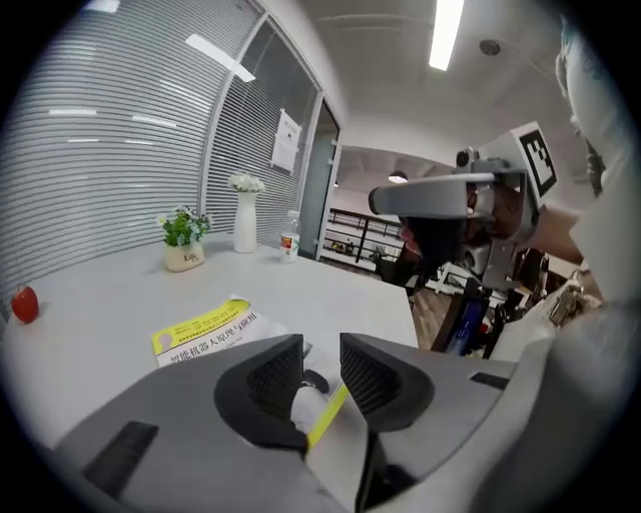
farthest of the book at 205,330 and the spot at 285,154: The spot at 285,154
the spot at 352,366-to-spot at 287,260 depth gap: 0.47 m
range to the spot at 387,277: 1.29 m
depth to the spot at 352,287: 0.47 m
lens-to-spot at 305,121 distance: 1.30 m
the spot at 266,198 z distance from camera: 1.20 m
